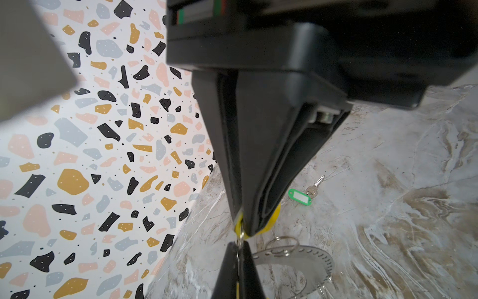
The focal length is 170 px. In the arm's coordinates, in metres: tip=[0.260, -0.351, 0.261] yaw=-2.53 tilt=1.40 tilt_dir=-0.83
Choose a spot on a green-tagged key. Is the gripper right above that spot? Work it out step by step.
Green-tagged key: pixel (300, 198)
Going straight down, the gripper lands: below the picture
Error right in the picture ≈ 0.002 m
Error up in the picture ≈ 0.172 m
Picture right, in the arm's axes = (cos(yaw), sin(yaw)) = (cos(-2.53), sin(-2.53)) = (-0.819, -0.574)
Picture up, in the arm's axes = (-sin(yaw), cos(yaw)) = (0.574, -0.819)
Move = error right * picture right + error up * picture up = 0.002 * (-0.819, -0.574) + 0.172 * (0.574, -0.819) = (0.097, -0.142) m
Goal = tip + move = (0.260, -0.351) + (0.097, -0.142) = (0.357, -0.493) m
Length of the move = sqrt(0.097^2 + (-0.142)^2) = 0.172 m
Lined up (within 0.02 m)? 0.172 >= 0.02, so no
